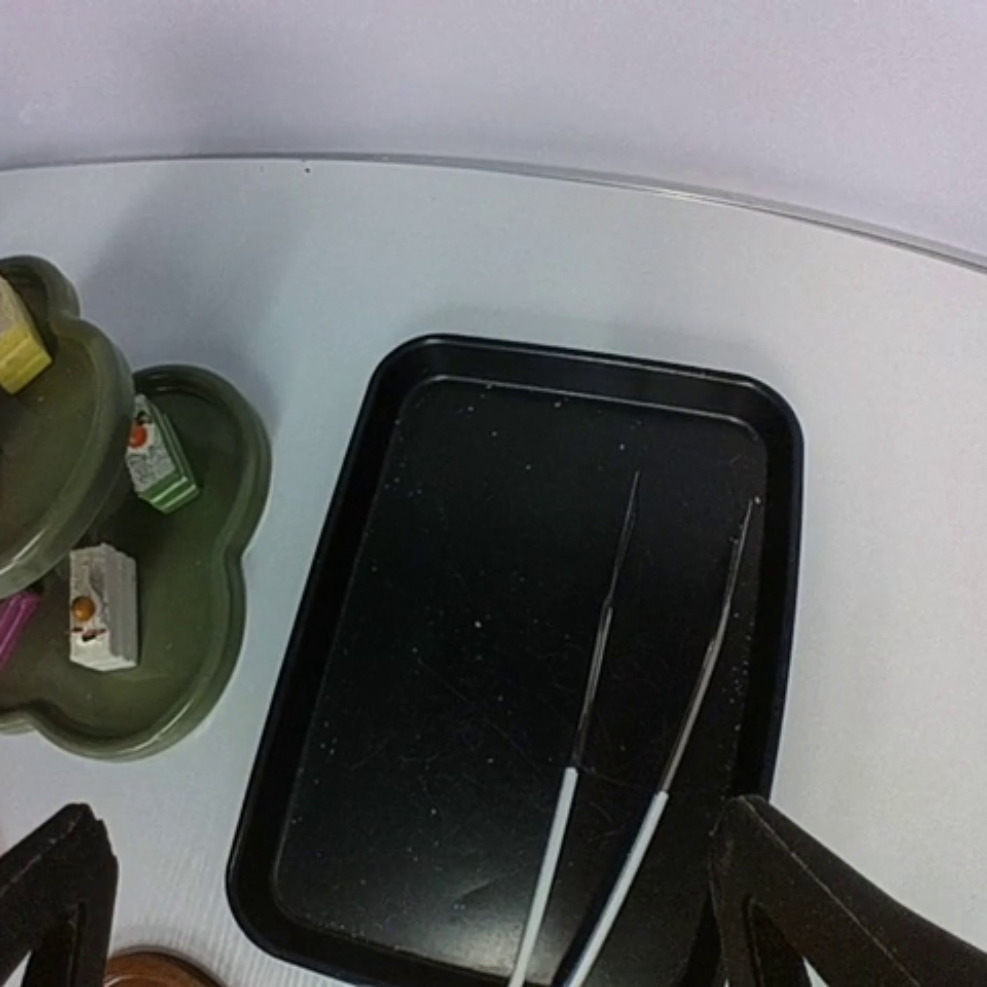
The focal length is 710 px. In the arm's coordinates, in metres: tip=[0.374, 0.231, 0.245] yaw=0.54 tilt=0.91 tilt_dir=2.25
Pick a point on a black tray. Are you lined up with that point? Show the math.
Black tray: pixel (428, 689)
Where the gripper would land if lowered straight down: (508, 818)
Gap right in the image ≈ -0.037 m
Gap up in the image ≈ 0.067 m
Image right, in the arm's axes = (cos(yaw), sin(yaw)) = (cos(0.54), sin(0.54)) = (0.858, 0.514)
Image up, in the arm's axes = (-sin(yaw), cos(yaw)) = (-0.514, 0.858)
Move = gap right × image right + gap up × image up = -0.037 × (0.858, 0.514) + 0.067 × (-0.514, 0.858) = (-0.066, 0.038) m
Goal = tip + move = (0.374, 0.231) + (-0.066, 0.038) = (0.308, 0.269) m
Length of the move = √((-0.066)² + 0.038²) = 0.076 m
Lined up (within 0.02 m)? 0.076 ≥ 0.02, so no
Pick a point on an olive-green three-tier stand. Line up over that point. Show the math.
Olive-green three-tier stand: pixel (58, 482)
Where the gripper would land if lowered straight down: (508, 818)
Gap right in the image ≈ -0.162 m
Gap up in the image ≈ 0.125 m
Image right, in the arm's axes = (cos(yaw), sin(yaw)) = (cos(0.54), sin(0.54)) = (0.858, 0.514)
Image up, in the arm's axes = (-sin(yaw), cos(yaw)) = (-0.514, 0.858)
Move = gap right × image right + gap up × image up = -0.162 × (0.858, 0.514) + 0.125 × (-0.514, 0.858) = (-0.203, 0.024) m
Goal = tip + move = (0.374, 0.231) + (-0.203, 0.024) = (0.171, 0.255) m
Length of the move = √((-0.203)² + 0.024²) = 0.204 m
Lined up before moving (within 0.02 m)? 0.204 ≥ 0.02, so no
